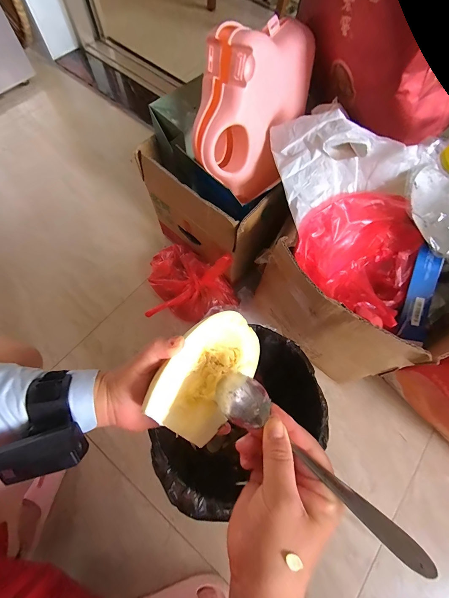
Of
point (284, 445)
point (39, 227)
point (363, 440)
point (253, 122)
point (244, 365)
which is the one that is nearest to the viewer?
point (284, 445)

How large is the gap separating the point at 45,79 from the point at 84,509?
57.04 inches

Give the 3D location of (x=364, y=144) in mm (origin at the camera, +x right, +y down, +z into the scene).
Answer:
(217, -239, 417)

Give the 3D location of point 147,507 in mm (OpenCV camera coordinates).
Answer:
(-161, 441, 568)

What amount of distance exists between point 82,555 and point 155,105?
87.0cm

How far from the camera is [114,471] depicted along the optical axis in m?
0.588

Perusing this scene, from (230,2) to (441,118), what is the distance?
5.513 feet

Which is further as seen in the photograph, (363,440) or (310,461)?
(363,440)

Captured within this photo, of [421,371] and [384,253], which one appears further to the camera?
[421,371]

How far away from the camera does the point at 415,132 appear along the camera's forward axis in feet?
1.404

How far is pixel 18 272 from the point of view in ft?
3.535

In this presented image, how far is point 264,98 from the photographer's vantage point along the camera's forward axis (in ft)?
1.439

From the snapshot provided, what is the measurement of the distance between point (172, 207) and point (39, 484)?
2.091 ft

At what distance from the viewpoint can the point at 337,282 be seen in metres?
0.455

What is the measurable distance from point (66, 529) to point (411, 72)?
972 mm

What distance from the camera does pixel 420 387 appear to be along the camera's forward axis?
1.872 feet

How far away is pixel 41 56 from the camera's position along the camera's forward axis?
1.063 meters

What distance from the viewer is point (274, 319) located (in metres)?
0.646

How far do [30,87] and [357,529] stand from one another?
5.630 feet

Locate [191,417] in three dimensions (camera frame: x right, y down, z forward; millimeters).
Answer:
(-34, 124, 281)

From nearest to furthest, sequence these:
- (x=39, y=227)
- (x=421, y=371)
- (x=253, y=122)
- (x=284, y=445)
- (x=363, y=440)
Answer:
(x=284, y=445) → (x=253, y=122) → (x=421, y=371) → (x=363, y=440) → (x=39, y=227)

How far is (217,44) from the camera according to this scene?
0.408 metres

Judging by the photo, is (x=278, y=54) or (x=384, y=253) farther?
(x=384, y=253)
